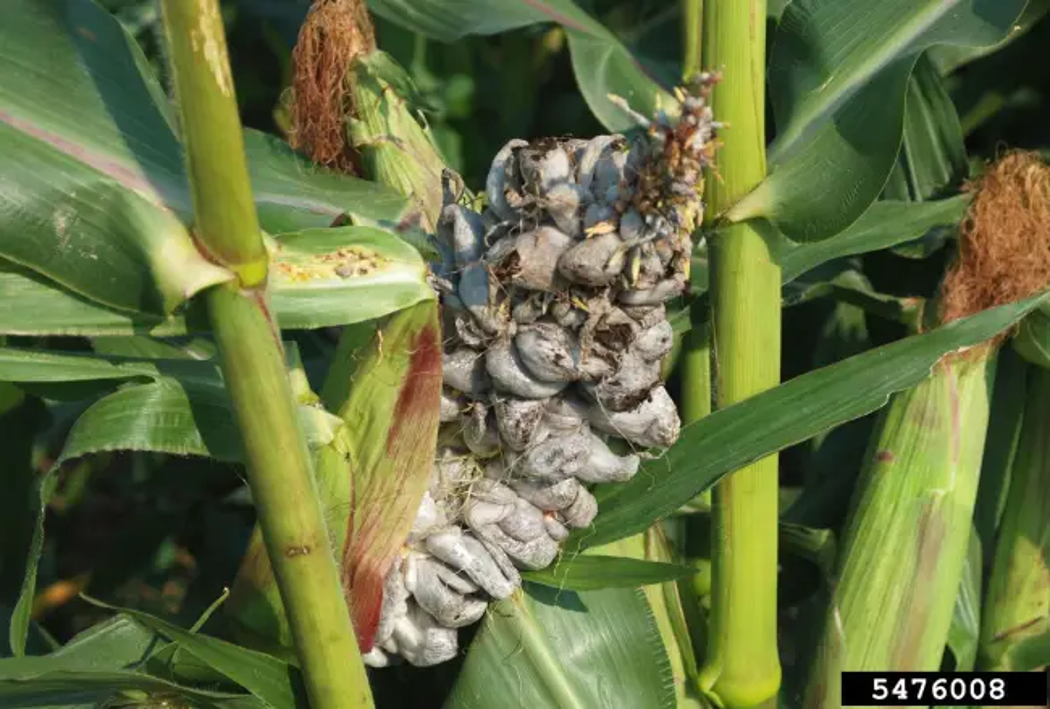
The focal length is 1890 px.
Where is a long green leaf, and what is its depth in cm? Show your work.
Location: (871, 233)
Opposite edges: (781, 264), (968, 201)
Apparent size = √((968 - 781)² + (264 - 201)²) = 197 px
Physical size ≈ 8.6 cm
Distance = focal length × physical size / apparent size = 1890 × 8.6 / 197 = 82.5 cm
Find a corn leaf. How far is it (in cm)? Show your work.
Location: (606, 572)
Opposite edges: (522, 575), (693, 570)
Apparent size = √((693 - 522)² + (575 - 570)²) = 171 px
Physical size ≈ 6.4 cm
Distance = focal length × physical size / apparent size = 1890 × 6.4 / 171 = 70.7 cm
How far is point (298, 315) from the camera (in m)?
0.604
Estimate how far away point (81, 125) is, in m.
0.593
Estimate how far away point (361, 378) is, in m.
0.659
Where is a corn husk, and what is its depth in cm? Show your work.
Location: (361, 469)
Opposite edges: (289, 646), (432, 301)
Apparent size = √((432 - 289)² + (646 - 301)²) = 373 px
Physical size ≈ 13.0 cm
Distance = focal length × physical size / apparent size = 1890 × 13.0 / 373 = 65.9 cm
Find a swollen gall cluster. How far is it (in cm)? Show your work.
Location: (546, 360)
Opposite edges: (425, 661), (701, 75)
Apparent size = √((701 - 425)² + (661 - 75)²) = 648 px
Physical size ≈ 21.8 cm
Distance = focal length × physical size / apparent size = 1890 × 21.8 / 648 = 63.6 cm
